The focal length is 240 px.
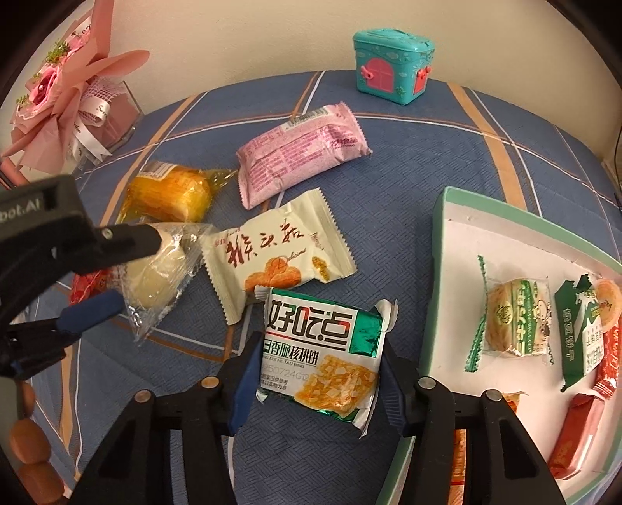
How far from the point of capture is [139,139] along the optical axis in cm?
26.9

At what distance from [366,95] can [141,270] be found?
0.924 ft

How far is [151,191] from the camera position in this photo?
0.140 metres

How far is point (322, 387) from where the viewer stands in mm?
96

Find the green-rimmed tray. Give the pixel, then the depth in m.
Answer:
[439, 272], 0.109 m

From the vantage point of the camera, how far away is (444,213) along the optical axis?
0.117 meters

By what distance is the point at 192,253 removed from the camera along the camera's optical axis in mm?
137

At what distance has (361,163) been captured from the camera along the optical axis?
17.1cm

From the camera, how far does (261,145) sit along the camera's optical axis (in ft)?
0.502

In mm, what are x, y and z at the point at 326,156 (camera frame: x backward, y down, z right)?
(-152, -81, 8)

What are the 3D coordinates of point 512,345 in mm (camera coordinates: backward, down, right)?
(-93, 39, 108)

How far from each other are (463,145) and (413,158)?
6.5 centimetres

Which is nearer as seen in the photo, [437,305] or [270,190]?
[437,305]

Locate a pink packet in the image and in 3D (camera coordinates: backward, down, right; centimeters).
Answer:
(299, 152), at (-14.9, -8.3, -1.0)

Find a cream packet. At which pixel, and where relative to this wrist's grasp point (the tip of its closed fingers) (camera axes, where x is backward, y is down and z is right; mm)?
(280, 256), offset (-5, -46, -21)

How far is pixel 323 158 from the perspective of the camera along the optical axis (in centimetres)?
15.2

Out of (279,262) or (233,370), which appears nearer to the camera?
(233,370)

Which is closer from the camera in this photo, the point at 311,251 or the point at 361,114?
the point at 311,251

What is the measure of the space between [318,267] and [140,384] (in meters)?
0.160

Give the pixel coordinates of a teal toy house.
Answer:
(393, 66)

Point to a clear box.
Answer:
[124,120]

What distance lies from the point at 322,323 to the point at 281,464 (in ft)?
0.302
